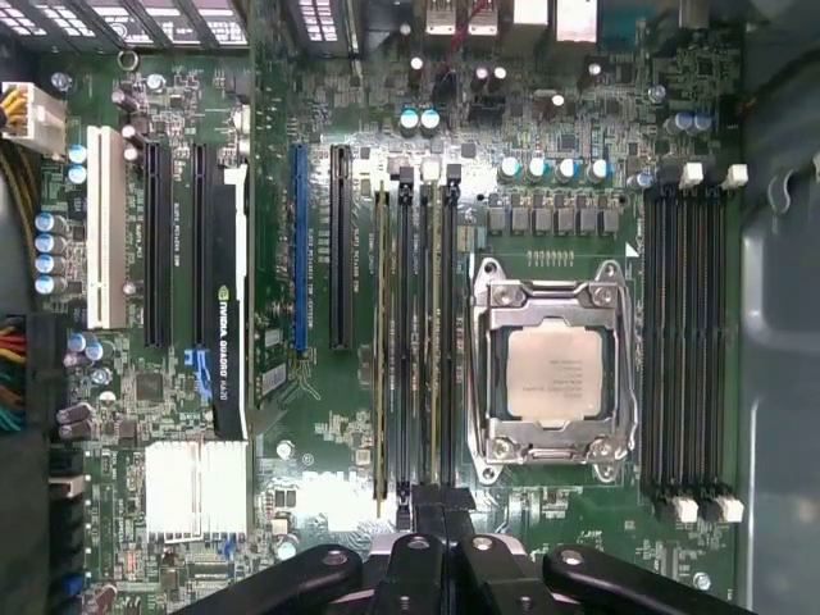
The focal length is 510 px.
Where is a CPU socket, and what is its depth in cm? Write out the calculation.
Pixel: (551, 391)
Edges: (552, 281), (552, 463)
Apparent span = 463 - 281 = 182 px
Actual span ≈ 8.3 cm
Distance from the camera = focal length × actual span / apparent span = 510 × 8.3 / 182 = 23.3 cm
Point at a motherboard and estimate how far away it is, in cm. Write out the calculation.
Pixel: (440, 259)
Edges: (63, 312), (738, 296)
Apparent span = √((738 - 63)² + (312 - 296)²) = 675 px
Actual span ≈ 30.9 cm
Distance from the camera = focal length × actual span / apparent span = 510 × 30.9 / 675 = 23.3 cm
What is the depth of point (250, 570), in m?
0.231
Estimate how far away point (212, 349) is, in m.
0.161
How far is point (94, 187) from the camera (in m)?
0.212
